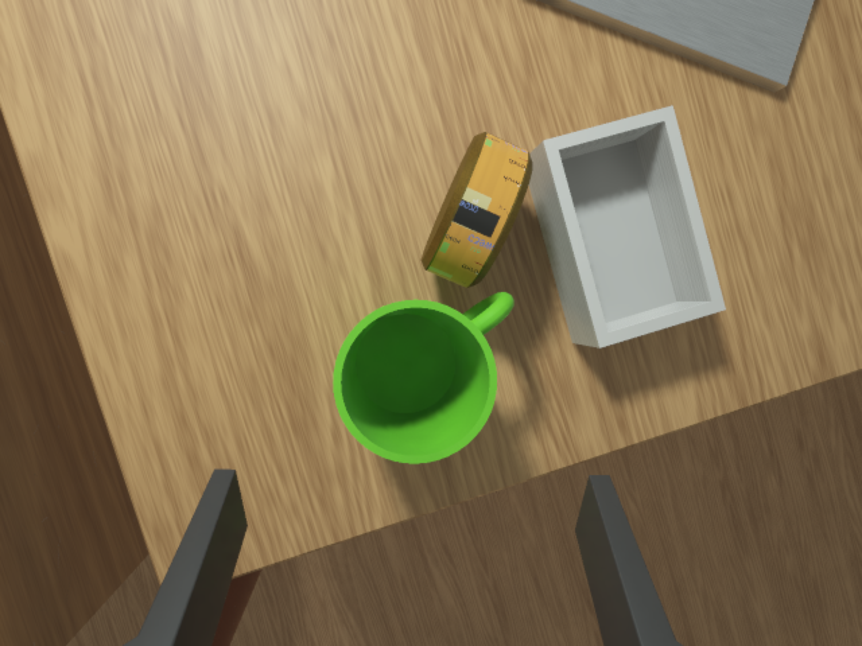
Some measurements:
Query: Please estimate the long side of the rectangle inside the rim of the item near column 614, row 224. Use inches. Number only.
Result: 4
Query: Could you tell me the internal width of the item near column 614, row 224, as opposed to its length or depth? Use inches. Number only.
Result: 3
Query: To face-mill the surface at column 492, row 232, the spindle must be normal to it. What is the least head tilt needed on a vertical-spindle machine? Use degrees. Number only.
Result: 20
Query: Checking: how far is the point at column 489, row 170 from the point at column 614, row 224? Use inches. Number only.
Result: 5
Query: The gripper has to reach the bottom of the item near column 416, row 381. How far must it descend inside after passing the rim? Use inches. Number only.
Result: 4
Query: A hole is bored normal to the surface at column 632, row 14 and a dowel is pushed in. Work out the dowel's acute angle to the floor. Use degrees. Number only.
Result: 90
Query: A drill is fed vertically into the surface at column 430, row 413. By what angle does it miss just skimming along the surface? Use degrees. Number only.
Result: 7
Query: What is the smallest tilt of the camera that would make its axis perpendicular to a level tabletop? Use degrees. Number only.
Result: 6
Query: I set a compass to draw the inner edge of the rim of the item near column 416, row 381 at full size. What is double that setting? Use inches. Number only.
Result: 3
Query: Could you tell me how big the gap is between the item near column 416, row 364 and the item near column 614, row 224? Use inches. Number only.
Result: 2
